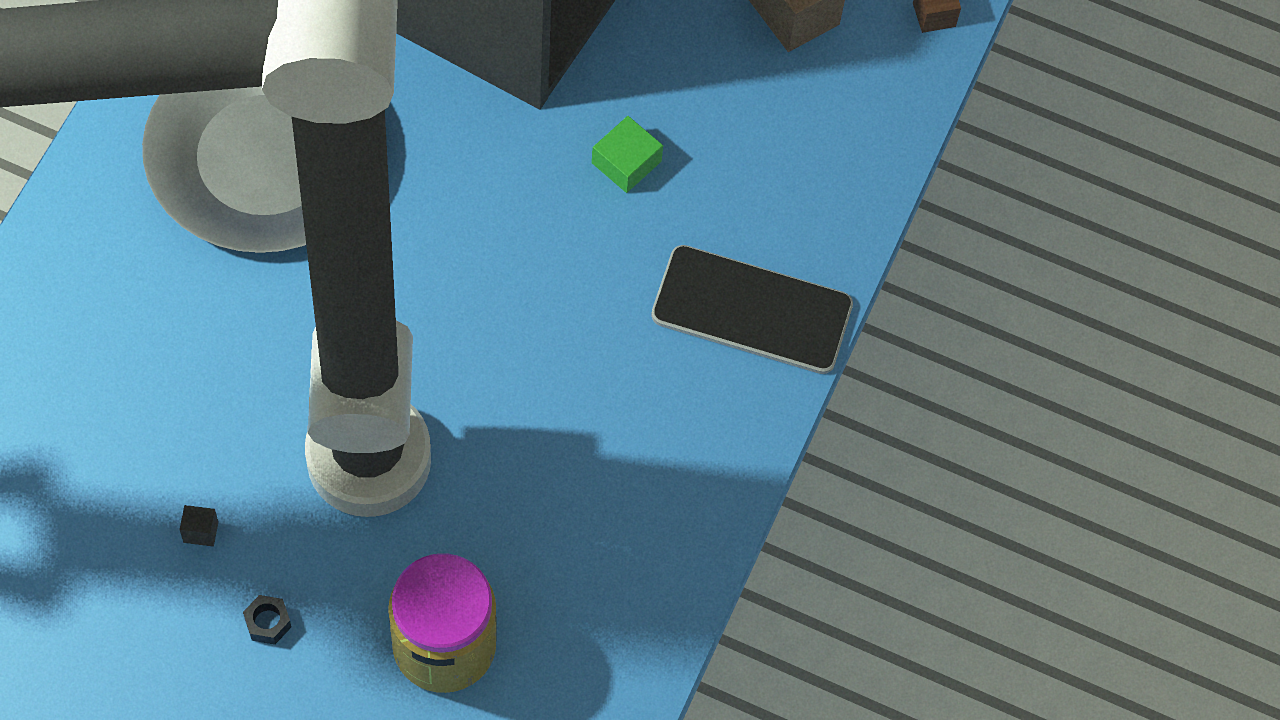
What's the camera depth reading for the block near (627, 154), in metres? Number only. 2.3
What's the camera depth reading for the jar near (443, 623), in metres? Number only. 2.0
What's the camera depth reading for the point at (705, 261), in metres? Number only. 2.2
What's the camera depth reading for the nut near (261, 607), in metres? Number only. 2.1
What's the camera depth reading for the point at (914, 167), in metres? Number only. 2.3
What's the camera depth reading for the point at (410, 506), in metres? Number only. 2.2
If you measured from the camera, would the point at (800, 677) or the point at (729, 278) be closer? point at (729, 278)
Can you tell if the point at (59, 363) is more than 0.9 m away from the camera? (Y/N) Y
